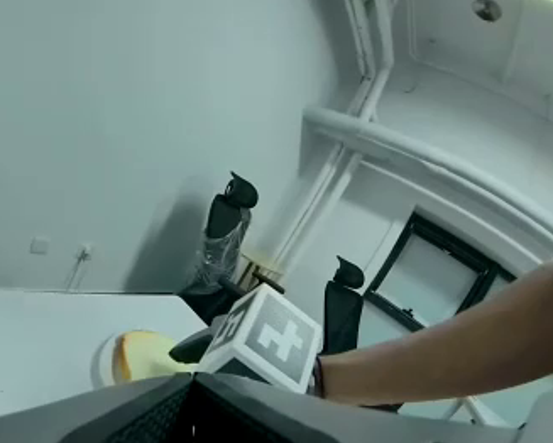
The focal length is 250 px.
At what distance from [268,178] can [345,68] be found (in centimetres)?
157.6

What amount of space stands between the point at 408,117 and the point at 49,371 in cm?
296.5

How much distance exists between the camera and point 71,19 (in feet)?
2.132

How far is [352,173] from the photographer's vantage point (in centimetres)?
248.2

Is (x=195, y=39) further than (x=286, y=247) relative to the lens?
No

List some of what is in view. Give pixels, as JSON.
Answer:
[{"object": "bread", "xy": [146, 354]}]

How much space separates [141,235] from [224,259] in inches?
21.04

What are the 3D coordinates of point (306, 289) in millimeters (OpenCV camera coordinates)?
(310, 654, 2498)

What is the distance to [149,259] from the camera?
59.93 inches

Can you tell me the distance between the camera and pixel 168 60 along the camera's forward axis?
1.099m

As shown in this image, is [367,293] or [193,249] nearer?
[193,249]

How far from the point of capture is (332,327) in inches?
59.77

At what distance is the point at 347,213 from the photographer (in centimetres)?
254.9

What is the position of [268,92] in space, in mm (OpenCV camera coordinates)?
(-23, -955, 1844)

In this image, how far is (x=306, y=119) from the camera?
2.399 m

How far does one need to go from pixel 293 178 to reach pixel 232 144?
3.397ft

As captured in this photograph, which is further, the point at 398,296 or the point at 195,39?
the point at 398,296

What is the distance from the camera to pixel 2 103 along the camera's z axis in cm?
54.7
